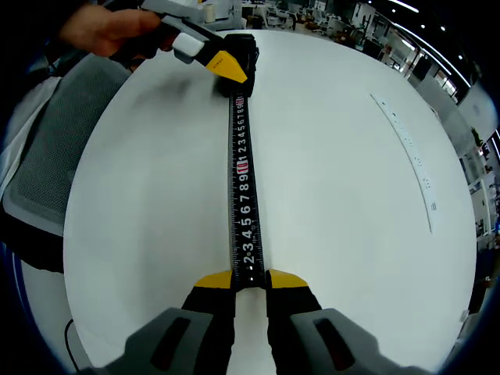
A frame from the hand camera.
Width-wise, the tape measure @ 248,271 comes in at 2.2 cm.
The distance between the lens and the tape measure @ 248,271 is 11.0 cm.
